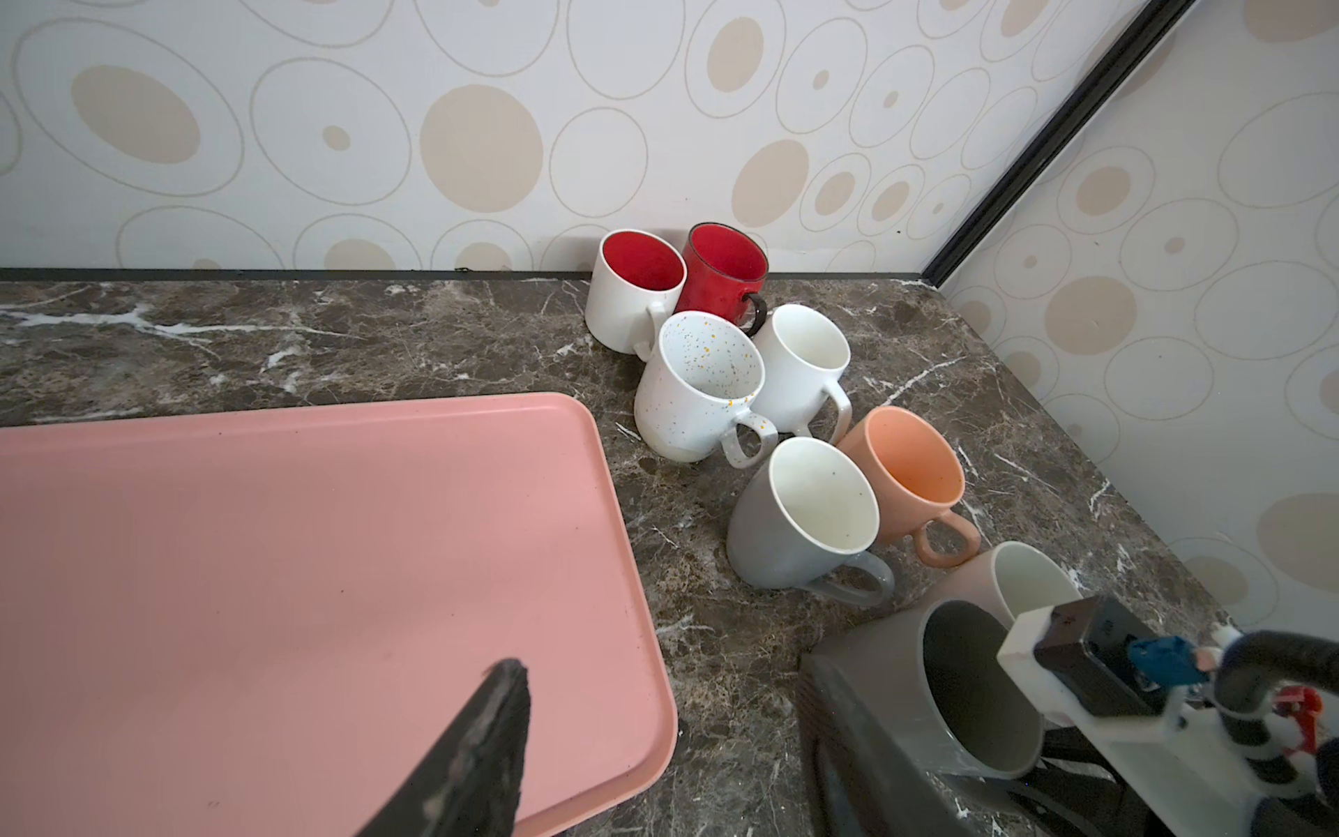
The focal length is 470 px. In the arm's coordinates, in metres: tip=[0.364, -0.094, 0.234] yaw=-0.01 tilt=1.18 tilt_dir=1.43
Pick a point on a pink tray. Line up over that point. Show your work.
Pink tray: at (289, 565)
Where the gripper would land: (542, 784)
Offset right in the image ≈ -0.163 m
Offset up in the image ≈ 0.097 m
Image right, in the arm's axes = (cos(yaw), sin(yaw)) = (cos(-0.01), sin(-0.01)) = (1.000, -0.010)
Image up, in the arm's axes = (-sin(yaw), cos(yaw)) = (0.010, 1.000)
Move = offset right * image right + offset up * image up = -0.163 * (1.000, -0.010) + 0.097 * (0.010, 1.000) = (-0.162, 0.099) m
New position = tip + move = (0.364, -0.094) + (-0.162, 0.099) = (0.202, 0.005) m
Length of the move = sqrt((-0.162)^2 + 0.099^2) = 0.190 m
Lined up already (within 0.02 m)? 0.190 >= 0.02, so no
